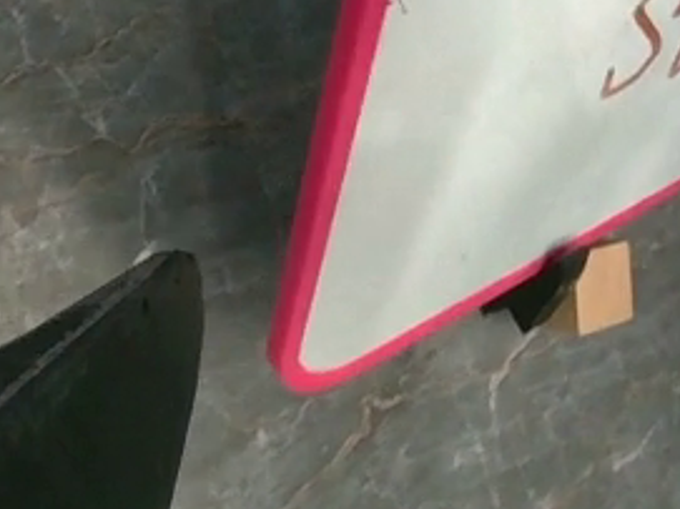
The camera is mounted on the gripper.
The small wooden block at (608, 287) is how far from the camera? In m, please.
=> Roughly 0.324 m.
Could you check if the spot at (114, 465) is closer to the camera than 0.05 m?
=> no
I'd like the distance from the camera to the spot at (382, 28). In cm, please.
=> About 17.9 cm from the camera.
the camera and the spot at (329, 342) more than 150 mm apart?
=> yes
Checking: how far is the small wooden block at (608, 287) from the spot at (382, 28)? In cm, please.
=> approx 17.0 cm
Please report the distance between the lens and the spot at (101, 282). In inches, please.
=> 10.3 in.
